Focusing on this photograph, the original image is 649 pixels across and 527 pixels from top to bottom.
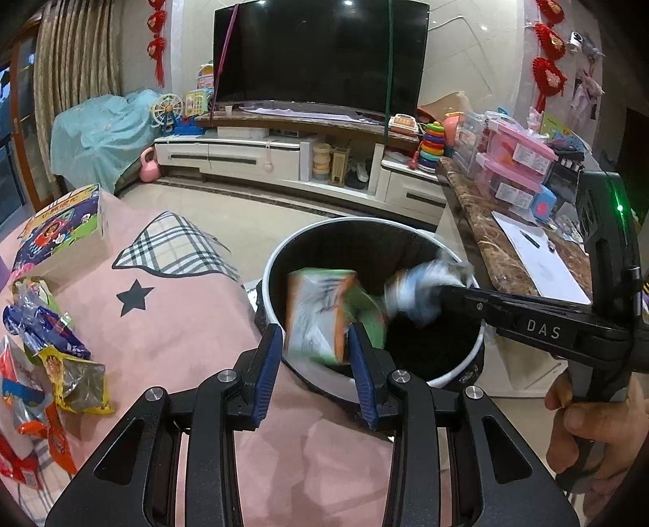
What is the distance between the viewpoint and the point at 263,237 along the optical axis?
3.587 ft

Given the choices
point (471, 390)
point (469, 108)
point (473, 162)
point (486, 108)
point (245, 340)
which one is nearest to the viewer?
point (471, 390)

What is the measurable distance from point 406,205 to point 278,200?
669mm

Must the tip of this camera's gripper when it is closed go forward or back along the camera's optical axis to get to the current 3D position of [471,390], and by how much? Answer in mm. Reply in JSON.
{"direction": "back", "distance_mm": 69}

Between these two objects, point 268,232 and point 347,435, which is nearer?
point 347,435

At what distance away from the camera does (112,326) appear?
0.177 m

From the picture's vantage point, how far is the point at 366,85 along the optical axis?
95.2cm

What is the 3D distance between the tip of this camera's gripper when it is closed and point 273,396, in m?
0.064

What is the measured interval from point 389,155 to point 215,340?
1167 mm

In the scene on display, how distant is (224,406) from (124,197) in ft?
6.262

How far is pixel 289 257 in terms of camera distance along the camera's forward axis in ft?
0.783

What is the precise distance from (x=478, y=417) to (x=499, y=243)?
439 millimetres

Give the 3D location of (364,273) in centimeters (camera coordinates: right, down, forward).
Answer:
(6.4, 0.8, 30.7)

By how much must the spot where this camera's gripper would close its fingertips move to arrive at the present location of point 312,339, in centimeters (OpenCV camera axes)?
(0.0, 0.7, 0.8)

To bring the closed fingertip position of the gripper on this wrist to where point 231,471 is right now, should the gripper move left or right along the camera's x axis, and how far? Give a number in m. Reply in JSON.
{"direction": "left", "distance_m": 0.020}

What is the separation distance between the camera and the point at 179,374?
15.8 centimetres

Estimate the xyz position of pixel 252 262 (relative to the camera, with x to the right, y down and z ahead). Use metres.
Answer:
(-0.240, -0.019, 0.983)

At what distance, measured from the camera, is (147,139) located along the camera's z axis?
130.1 centimetres

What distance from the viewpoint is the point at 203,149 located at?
4.210 ft

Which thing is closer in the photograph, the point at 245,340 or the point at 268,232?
the point at 245,340

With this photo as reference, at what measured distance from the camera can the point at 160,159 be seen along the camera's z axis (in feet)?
4.677

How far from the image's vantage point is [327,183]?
1.244 metres

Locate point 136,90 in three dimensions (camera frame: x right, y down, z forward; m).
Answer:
(-1.594, -1.605, 1.391)

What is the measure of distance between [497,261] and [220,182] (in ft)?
4.962

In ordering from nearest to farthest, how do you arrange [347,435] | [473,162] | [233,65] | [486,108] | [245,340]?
[347,435] < [245,340] < [473,162] < [486,108] < [233,65]

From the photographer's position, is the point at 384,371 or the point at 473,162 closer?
the point at 384,371

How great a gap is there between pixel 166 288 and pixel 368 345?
8.29 inches
